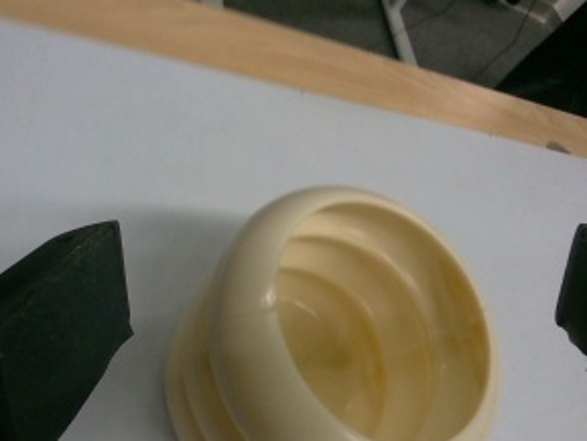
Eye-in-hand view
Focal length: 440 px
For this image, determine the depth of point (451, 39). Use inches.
68.0 in.

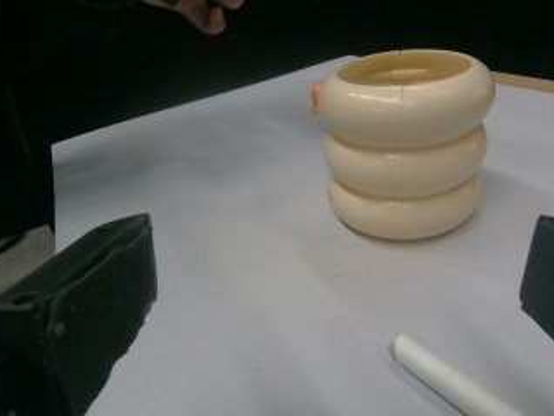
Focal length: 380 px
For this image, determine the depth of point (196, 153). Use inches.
16.6 in.

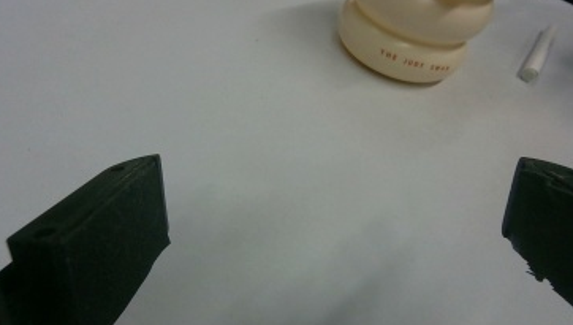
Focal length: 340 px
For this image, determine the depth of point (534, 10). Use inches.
16.2 in.

